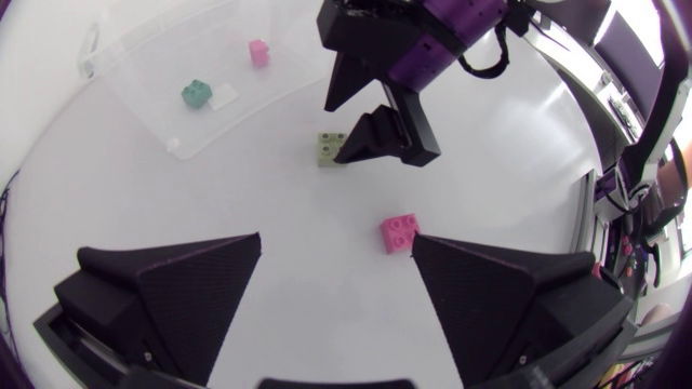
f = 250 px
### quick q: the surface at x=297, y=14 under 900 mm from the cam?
yes

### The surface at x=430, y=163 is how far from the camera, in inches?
10.9 in

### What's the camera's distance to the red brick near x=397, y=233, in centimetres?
21.6 cm

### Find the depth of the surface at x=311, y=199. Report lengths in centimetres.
24.3 cm

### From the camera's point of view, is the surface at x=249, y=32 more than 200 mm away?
yes

